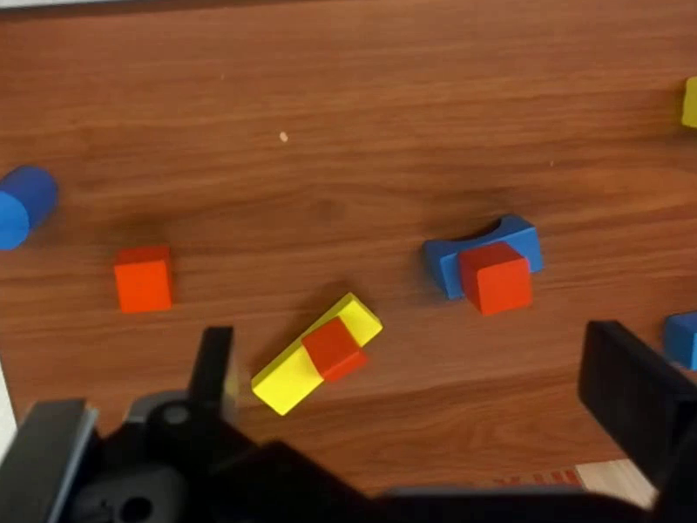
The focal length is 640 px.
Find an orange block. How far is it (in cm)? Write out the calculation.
Position in the image: (495, 272)
Opposite edges: (462, 285), (529, 270)
Apparent size = √((529 - 462)² + (285 - 270)²) = 69 px
Actual size ≈ 3.8 cm
Distance from the camera = focal length × actual size / apparent size = 640 × 3.8 / 69 = 35.2 cm
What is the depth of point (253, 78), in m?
0.361
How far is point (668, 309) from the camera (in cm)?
45.6
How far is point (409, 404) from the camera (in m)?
0.459
